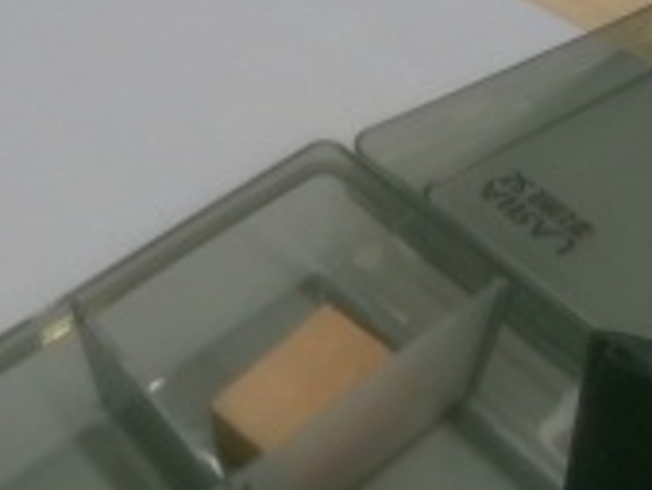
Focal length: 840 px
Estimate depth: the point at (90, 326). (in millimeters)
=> 149 mm
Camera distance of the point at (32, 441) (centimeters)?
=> 17.5 cm
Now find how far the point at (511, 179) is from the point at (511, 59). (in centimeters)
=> 5.3 cm
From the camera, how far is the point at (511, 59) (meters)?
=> 0.265 m
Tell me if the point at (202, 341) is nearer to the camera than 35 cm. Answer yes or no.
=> yes
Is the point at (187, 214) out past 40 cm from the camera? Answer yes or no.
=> no
